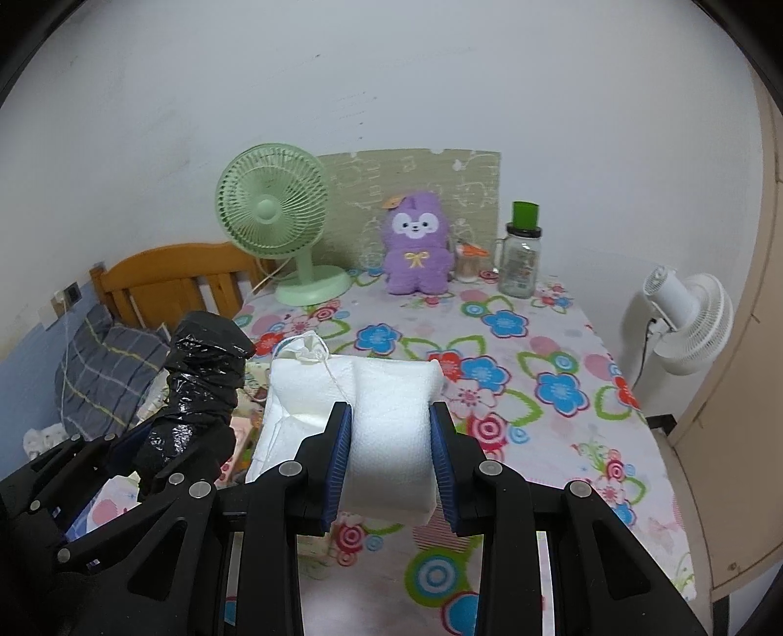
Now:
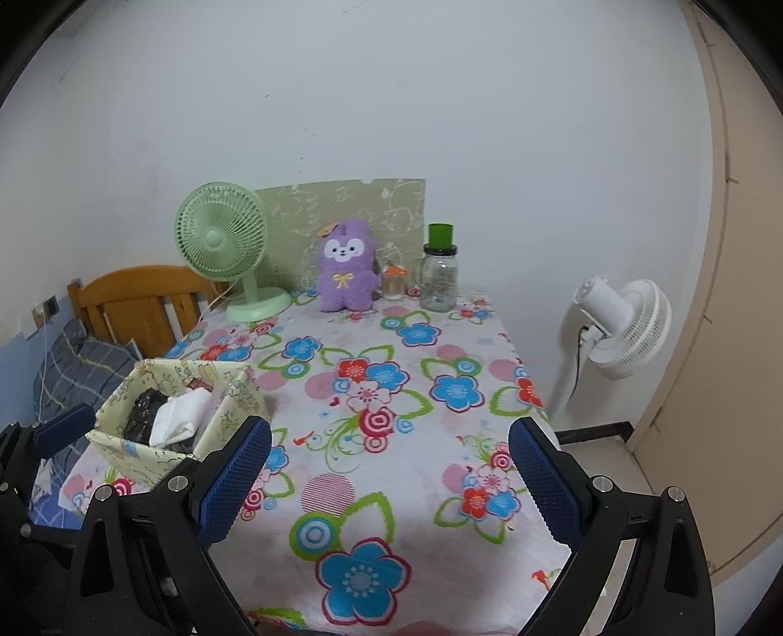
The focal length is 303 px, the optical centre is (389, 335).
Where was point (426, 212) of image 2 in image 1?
[500, 188]
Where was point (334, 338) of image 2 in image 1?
[413, 326]
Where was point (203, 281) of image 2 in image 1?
[249, 259]
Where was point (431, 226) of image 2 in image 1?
[515, 204]
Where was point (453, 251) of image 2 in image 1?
[538, 233]
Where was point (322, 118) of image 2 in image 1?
[385, 80]
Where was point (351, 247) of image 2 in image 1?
[424, 223]
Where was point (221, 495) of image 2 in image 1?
on the gripper
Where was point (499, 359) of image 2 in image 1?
[592, 354]
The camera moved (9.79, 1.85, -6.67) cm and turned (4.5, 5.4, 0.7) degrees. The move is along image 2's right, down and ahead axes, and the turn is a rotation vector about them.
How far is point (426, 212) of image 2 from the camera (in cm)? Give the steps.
In image 1: (500, 188)
Lens distortion: too large to triangulate
Depth ~ 69.1 cm
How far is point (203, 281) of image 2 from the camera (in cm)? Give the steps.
In image 1: (249, 259)
Lens distortion: too large to triangulate
Depth ~ 75.0 cm
